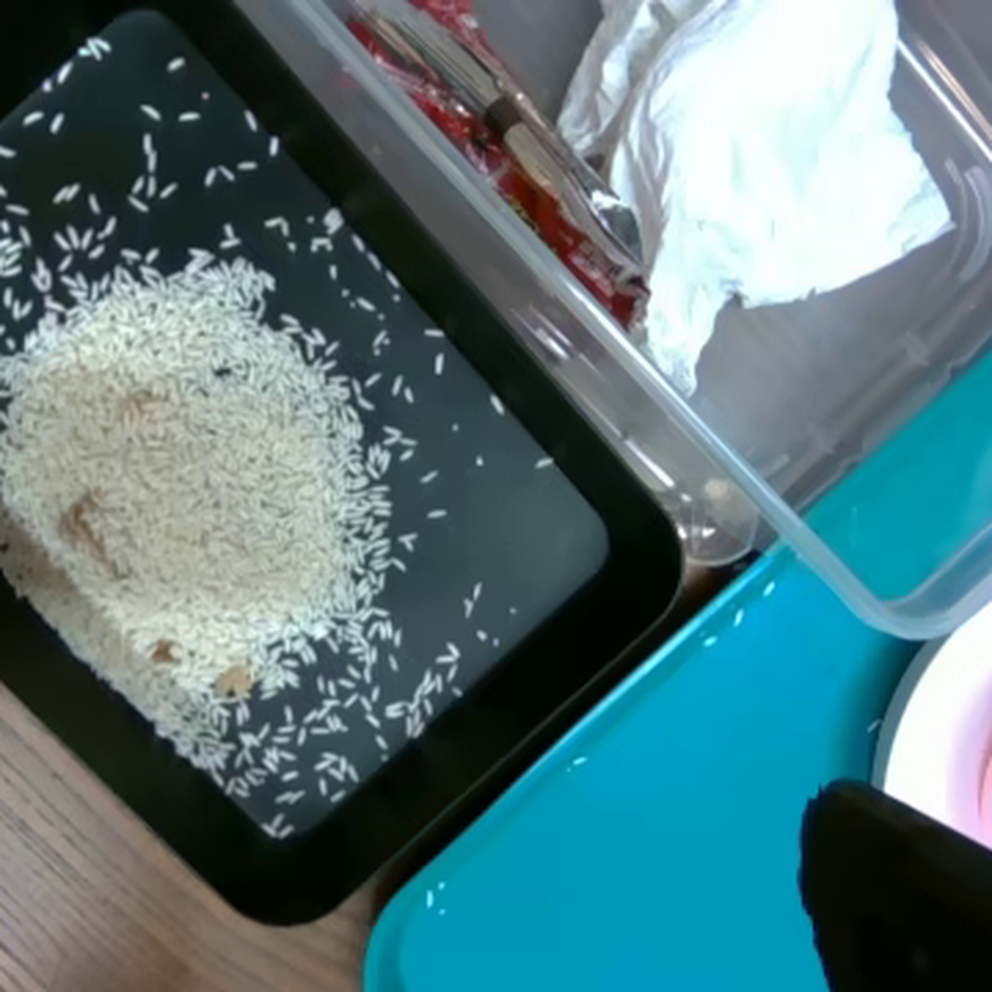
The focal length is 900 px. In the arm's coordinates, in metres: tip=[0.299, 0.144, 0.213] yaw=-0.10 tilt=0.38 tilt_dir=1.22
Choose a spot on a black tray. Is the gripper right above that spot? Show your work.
Black tray: at (282, 880)
Where the gripper would land: (314, 542)
Offset right in the picture ≈ -0.010 m
Offset up in the picture ≈ -0.118 m
Picture right, in the arm's axes = (cos(yaw), sin(yaw)) = (cos(-0.10), sin(-0.10)) = (0.995, -0.100)
Picture up, in the arm's axes = (-sin(yaw), cos(yaw)) = (0.100, 0.995)
Move = offset right * picture right + offset up * picture up = -0.010 * (0.995, -0.100) + (-0.118) * (0.100, 0.995) = (-0.022, -0.116) m
Goal = tip + move = (0.299, 0.144) + (-0.022, -0.116) = (0.277, 0.028) m
Distance to move = sqrt((-0.022)^2 + (-0.116)^2) = 0.118 m
Lined up (within 0.02 m)? 0.118 >= 0.02, so no
